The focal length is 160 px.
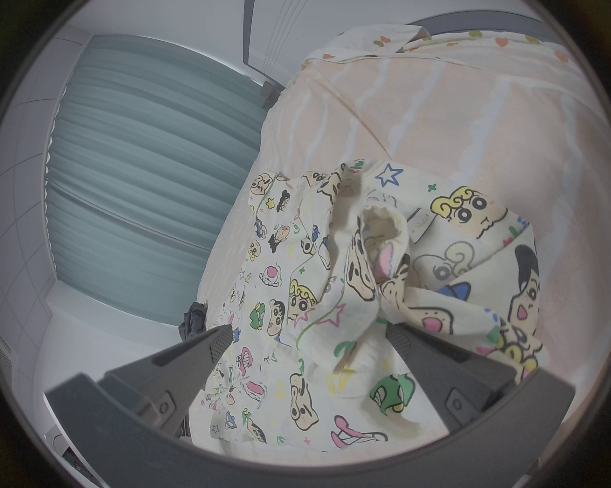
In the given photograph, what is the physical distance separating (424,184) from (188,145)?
169.4 centimetres

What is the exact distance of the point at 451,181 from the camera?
9.0 centimetres

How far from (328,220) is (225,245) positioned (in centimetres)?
80.0

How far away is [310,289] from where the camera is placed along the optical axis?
0.159 metres

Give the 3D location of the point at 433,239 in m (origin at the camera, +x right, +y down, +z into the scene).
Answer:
(0.083, -0.003, 0.090)

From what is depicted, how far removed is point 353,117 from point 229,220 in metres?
1.046

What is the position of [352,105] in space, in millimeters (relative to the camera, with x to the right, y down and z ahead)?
(65, -189, 179)

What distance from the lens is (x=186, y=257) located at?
1600 mm

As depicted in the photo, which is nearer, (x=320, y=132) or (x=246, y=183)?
(x=320, y=132)

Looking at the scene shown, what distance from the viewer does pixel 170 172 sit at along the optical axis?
1.154 metres

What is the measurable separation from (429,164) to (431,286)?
9.7 cm

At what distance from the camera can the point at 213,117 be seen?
1.074 meters

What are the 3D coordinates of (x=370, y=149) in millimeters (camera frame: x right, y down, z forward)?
(71, -103, 157)

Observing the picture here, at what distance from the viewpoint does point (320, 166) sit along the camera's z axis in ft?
0.742

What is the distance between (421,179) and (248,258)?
329 mm

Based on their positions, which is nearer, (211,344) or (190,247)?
(211,344)

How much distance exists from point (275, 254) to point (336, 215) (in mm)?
140

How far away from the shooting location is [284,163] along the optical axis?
1.065 feet

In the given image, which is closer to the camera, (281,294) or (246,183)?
(281,294)

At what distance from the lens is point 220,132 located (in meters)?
1.163

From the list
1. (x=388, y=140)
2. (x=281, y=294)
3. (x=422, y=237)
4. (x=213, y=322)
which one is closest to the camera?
(x=422, y=237)

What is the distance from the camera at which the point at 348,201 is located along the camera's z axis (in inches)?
6.43

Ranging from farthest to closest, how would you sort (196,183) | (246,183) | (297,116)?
(196,183) > (246,183) > (297,116)
